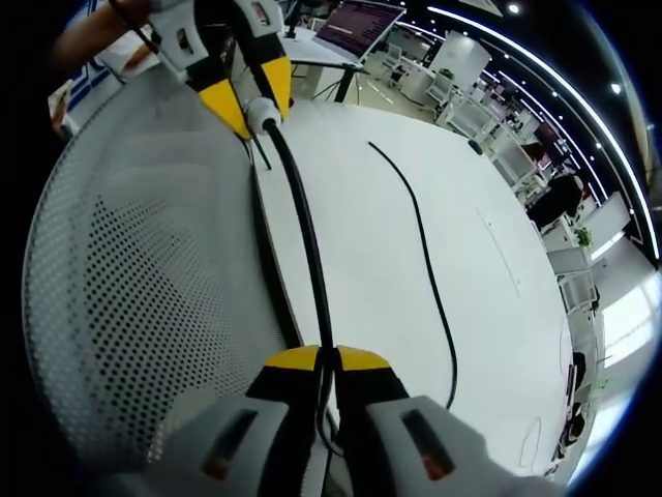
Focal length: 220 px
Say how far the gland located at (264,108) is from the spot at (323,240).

22.6 centimeters or so.

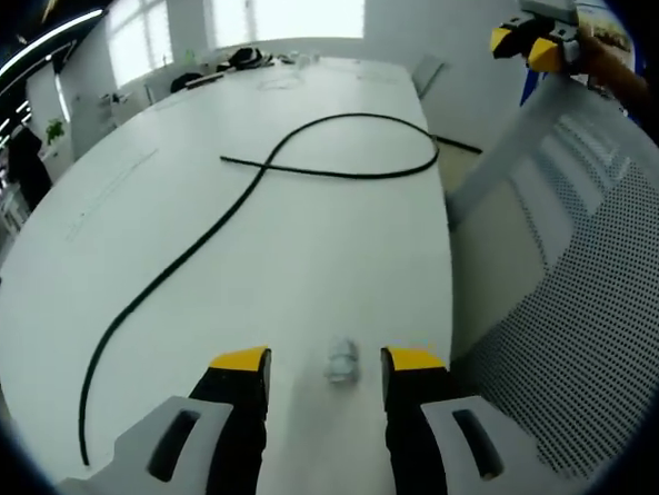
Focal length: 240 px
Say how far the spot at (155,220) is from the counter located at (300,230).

20.4 centimeters or so.

